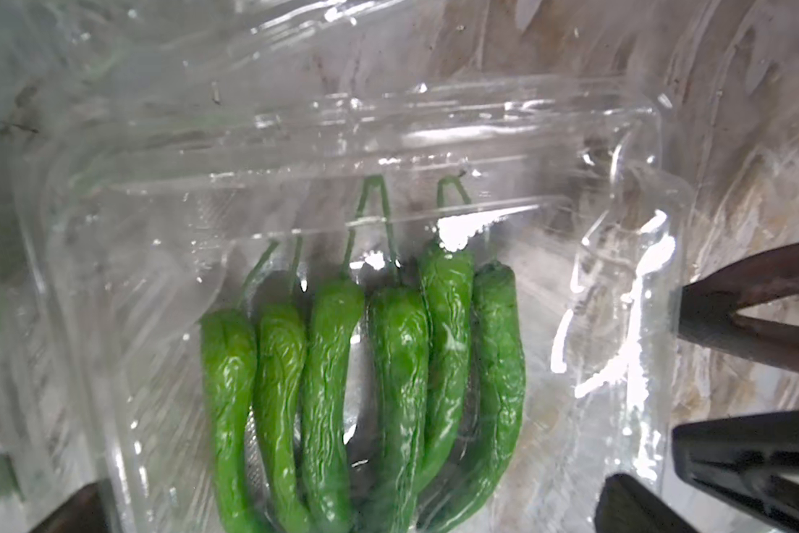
gripper approach distance the small green pepper at pixel column 464, row 494 (mm)	48
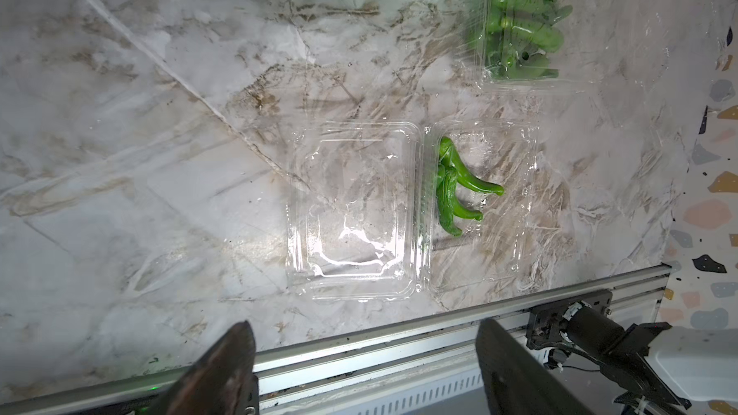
gripper approach distance the container at pixel column 353, row 209 (mm)	192
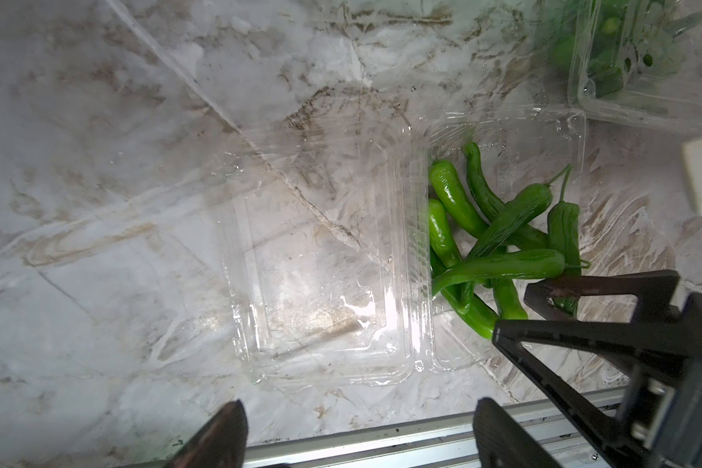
gripper approach distance the container at pixel column 530, row 140 (mm)	210
